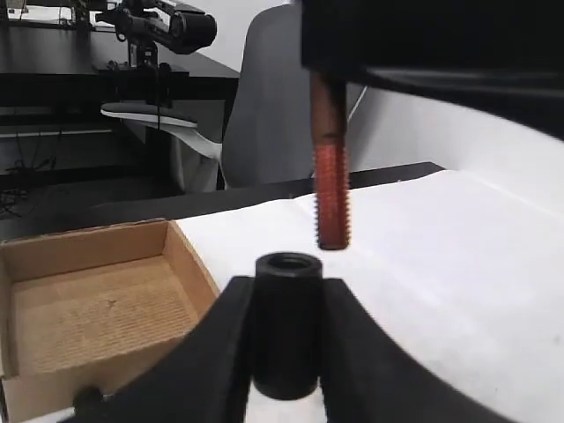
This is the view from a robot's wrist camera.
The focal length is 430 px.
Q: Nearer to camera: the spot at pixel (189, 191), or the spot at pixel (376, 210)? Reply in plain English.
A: The nearer to the camera, of the spot at pixel (189, 191) and the spot at pixel (376, 210), is the spot at pixel (376, 210).
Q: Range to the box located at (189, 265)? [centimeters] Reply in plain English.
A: The box located at (189, 265) lies at roughly 39.6 cm from the camera.
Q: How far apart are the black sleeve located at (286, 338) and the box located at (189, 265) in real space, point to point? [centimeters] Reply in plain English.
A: The Euclidean distance from the black sleeve located at (286, 338) to the box located at (189, 265) measures 30.5 cm.
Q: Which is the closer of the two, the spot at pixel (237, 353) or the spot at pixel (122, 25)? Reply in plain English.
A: Looking at the spot at pixel (237, 353) and the spot at pixel (122, 25), what sits nearer the lens is the spot at pixel (237, 353).
